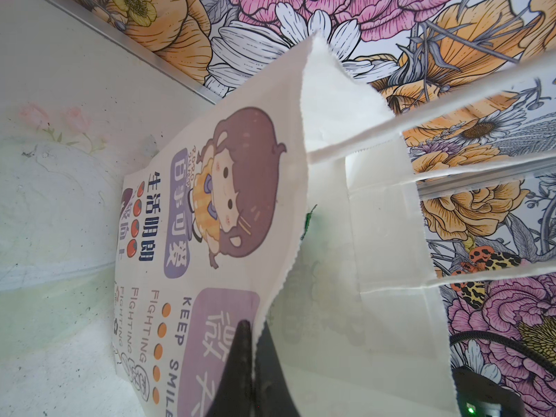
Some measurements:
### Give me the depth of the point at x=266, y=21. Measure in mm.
322

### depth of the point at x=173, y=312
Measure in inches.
5.3

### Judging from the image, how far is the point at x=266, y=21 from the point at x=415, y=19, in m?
0.202

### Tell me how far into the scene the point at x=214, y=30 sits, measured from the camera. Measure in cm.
33.0

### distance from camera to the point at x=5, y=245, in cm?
18.9

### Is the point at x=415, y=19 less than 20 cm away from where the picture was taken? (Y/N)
N

